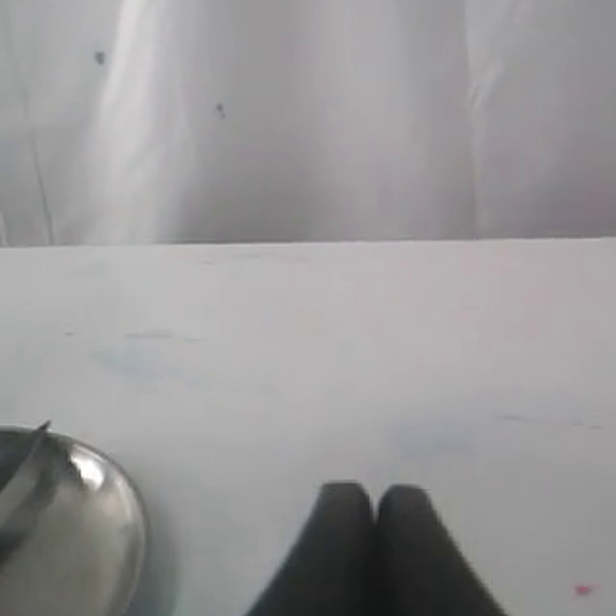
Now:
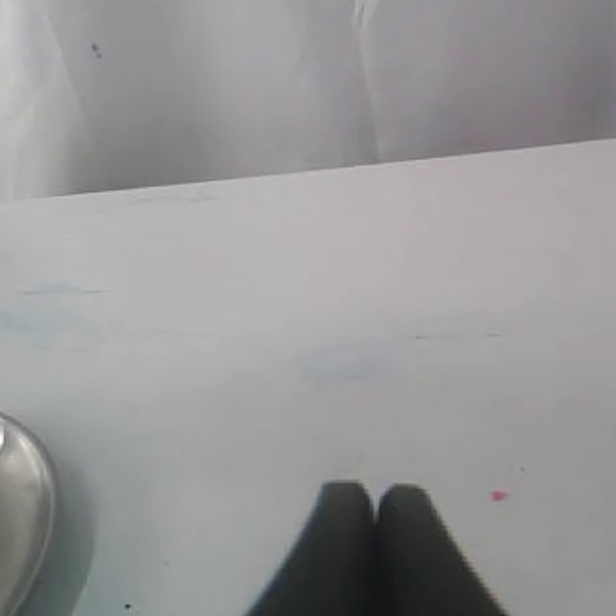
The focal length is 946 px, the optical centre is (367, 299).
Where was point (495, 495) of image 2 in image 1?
[578, 589]
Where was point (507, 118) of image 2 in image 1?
[612, 206]
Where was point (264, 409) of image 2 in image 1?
[352, 476]
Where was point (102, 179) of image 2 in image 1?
[210, 231]
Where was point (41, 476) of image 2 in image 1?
[133, 518]
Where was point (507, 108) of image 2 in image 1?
[613, 197]
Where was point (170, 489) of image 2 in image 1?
[254, 547]
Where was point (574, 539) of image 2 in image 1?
out of view
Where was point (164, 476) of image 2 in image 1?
[249, 533]
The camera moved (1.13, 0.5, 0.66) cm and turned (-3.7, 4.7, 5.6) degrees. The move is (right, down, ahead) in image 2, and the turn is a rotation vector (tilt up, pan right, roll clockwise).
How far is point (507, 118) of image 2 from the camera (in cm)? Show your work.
Same point in image 1: (612, 206)
Lens distortion: small
Without the rotation = (612, 206) rotated by (3.7, -4.7, -5.6) degrees = (520, 126)
Disparity in x = 520 - 507 = 13 px
Pixels from centre = 520 - 367 = 153 px
Depth = (focal length · move right - pixels from centre · move ahead) / disparity = (946 · 1.13 - 153 · 0.66) / 13 = (1068.98 - 100.98) / 13 = 968 / 13 = 74.5 cm
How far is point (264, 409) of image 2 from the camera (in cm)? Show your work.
Same point in image 1: (352, 476)
Lens distortion: small
Without the rotation = (352, 476) rotated by (3.7, -4.7, -5.6) degrees = (289, 418)
Disparity in x = 289 - 264 = 25 px
Pixels from centre = 289 - 367 = -78 px
Depth = (focal length · move right - pixels from centre · move ahead) / disparity = (946 · 1.13 - (-78) · 0.66) / 25 = (1068.98 - (-51.48)) / 25 = 1120.46 / 25 = 44.8 cm
